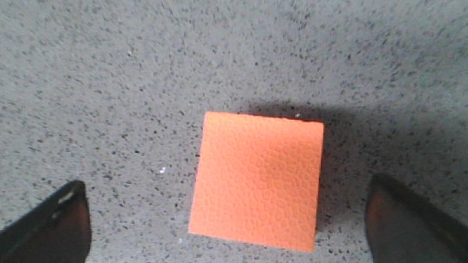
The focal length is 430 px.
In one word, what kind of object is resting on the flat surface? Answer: Block
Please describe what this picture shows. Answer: The picture shows an orange block resting on a speckled grey surface.
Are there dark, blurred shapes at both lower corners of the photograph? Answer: Yes, there are.
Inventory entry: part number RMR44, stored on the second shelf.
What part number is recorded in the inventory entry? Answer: The recorded part number is RMR44.
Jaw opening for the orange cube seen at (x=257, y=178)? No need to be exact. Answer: around 0.06m
